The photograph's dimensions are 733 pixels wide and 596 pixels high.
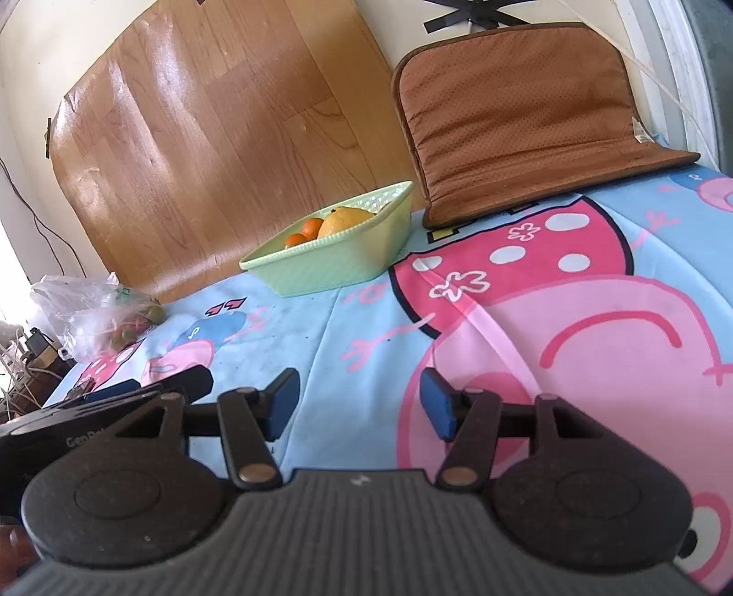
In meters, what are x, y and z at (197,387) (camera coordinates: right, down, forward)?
(-0.094, 0.055, 0.181)

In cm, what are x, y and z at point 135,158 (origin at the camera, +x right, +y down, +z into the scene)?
(-43.8, -26.9, 53.4)

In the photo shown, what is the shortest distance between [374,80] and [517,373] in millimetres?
446

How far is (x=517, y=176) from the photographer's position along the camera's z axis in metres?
0.393

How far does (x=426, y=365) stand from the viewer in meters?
0.184

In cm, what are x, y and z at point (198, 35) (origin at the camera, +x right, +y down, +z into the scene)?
(-26.2, -42.7, 39.7)

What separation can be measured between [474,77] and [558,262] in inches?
13.10

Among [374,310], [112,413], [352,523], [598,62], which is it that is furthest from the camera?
[598,62]

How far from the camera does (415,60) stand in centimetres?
39.7

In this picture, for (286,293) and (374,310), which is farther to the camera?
(286,293)

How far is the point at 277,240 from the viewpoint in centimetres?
42.3

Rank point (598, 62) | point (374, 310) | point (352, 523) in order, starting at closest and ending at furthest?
point (352, 523) < point (374, 310) < point (598, 62)

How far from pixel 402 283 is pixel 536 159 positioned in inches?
12.31

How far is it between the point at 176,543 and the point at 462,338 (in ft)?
0.584

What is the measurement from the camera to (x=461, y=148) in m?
0.445

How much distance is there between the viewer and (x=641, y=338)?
0.407 feet

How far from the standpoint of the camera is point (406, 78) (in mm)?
413

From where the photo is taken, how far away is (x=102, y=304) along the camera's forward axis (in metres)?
0.489

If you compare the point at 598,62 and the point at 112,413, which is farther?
the point at 598,62

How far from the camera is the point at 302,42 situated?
0.389m

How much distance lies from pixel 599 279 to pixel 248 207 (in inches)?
21.21

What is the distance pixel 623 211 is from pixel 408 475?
291mm

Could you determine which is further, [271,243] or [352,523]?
[271,243]
